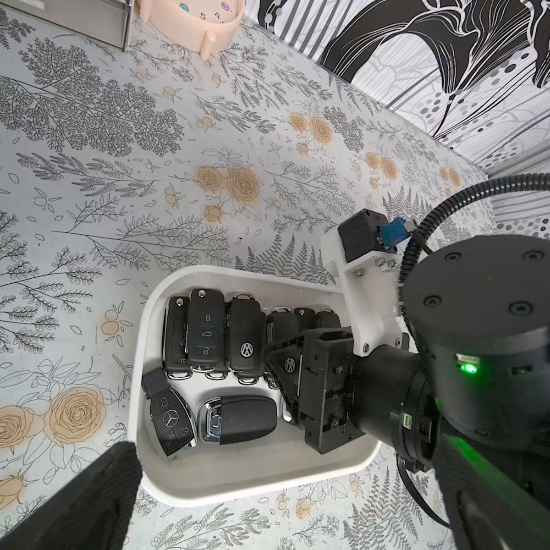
Query: Which way to the key at (246, 335) from the tool tip, left or right? Reply in plain English.
Result: Left, no doubt.
Query: Which way to the box at (255, 481) from the tool tip, left or right? Reply in plain English.
Result: Left, no doubt.
Query: In the eye-in-hand camera, how far vertically is the box at (255, 481) from the gripper's approach line? Reply in plain English.
Result: Jog 161 mm down.
Query: gripper pushed 200 mm where it points... still short of the box at (255, 481)?
Result: no
Query: How far does the key at (246, 335) lie from the point of view of this shot? Reply in plain English.
Result: Maybe 295 mm.
